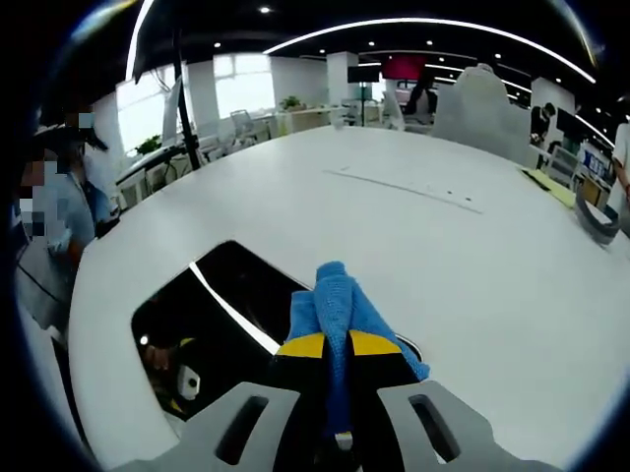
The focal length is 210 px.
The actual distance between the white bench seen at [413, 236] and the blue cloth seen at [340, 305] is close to 13 centimeters.
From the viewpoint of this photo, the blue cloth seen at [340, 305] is 12 centimeters away.
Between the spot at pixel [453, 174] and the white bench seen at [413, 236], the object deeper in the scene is the spot at pixel [453, 174].
